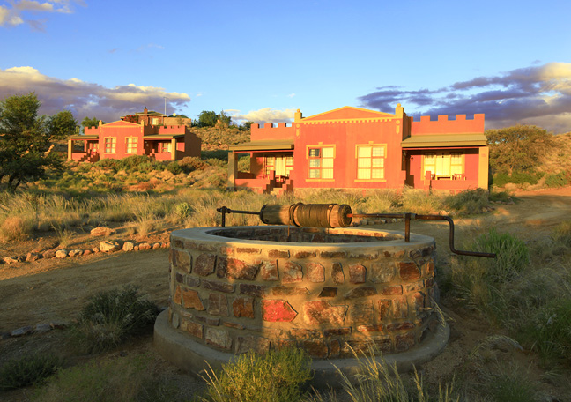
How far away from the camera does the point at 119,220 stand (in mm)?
11844

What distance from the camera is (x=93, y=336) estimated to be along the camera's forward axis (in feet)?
14.4

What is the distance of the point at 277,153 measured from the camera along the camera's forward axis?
23.4 m

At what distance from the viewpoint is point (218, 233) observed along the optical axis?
16.2ft

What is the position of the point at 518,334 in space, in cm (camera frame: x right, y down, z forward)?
(263, 151, 422)

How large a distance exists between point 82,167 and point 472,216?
29.8 m

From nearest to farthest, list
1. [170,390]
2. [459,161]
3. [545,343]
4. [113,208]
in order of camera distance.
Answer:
[170,390], [545,343], [113,208], [459,161]

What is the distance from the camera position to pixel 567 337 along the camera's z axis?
3.84 m

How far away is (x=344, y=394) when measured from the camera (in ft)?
10.4

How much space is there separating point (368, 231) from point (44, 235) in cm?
875

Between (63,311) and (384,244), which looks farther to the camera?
(63,311)

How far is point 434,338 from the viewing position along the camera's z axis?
3.94m

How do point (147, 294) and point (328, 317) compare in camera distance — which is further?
point (147, 294)

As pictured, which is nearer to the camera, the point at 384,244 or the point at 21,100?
the point at 384,244

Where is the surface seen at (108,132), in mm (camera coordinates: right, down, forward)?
(-16641, -6432, 35188)

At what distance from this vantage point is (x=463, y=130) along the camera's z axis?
19656 millimetres

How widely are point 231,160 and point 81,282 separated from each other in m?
15.8

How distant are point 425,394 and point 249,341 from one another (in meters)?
1.52

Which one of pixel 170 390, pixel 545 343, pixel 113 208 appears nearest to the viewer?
pixel 170 390

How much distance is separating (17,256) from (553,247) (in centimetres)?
1105

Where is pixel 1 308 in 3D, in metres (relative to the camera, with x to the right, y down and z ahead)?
(-4.34, 1.65, 5.70)

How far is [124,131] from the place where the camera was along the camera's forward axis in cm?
3491

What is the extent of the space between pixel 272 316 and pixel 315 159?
57.1ft
